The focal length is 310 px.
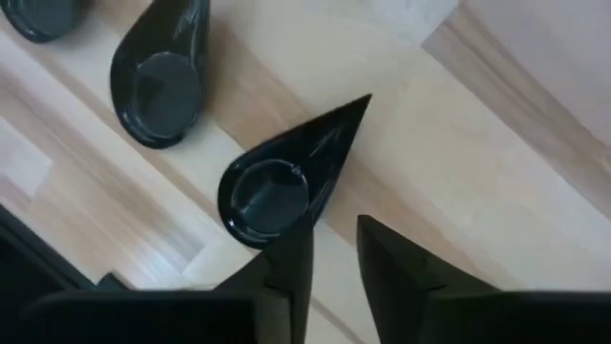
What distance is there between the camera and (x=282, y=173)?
0.129 m

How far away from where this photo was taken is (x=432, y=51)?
13.2cm

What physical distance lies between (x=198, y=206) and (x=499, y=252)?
6.40 inches

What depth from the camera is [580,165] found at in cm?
13.5

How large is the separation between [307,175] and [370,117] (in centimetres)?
4.4

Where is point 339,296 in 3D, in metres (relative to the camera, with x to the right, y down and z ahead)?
(0.019, 0.071, 0.183)

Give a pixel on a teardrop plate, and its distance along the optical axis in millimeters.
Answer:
[278,182], 130 millimeters

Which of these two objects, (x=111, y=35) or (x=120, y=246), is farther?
(x=120, y=246)

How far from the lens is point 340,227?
6.61 inches

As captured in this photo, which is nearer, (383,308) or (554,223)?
(383,308)

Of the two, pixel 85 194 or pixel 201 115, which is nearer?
pixel 201 115

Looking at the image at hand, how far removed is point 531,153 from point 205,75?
152 mm

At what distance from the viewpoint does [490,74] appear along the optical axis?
5.15 inches

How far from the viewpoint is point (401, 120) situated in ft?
0.472

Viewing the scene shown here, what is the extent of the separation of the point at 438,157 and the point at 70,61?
19.6 centimetres

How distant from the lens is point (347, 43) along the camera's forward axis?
0.137 m

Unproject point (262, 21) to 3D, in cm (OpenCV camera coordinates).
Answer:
(-2.0, -7.0, 14.1)

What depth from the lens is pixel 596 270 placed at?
148 mm
